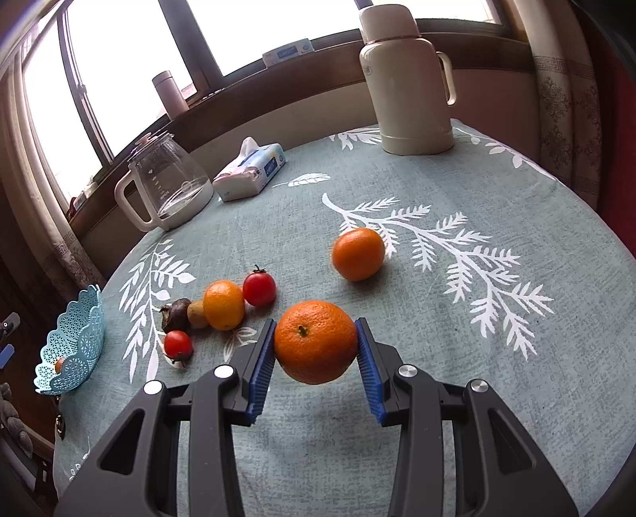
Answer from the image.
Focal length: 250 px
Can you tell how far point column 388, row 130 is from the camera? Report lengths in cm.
roughly 32.7 centimetres
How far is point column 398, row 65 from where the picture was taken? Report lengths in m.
roughly 0.235 metres
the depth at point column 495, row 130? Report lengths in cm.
roughly 47.9 centimetres
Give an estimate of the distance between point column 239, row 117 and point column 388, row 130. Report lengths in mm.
roughly 413 millimetres
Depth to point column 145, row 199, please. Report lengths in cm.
roughly 40.4 centimetres
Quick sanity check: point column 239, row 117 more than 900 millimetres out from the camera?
no
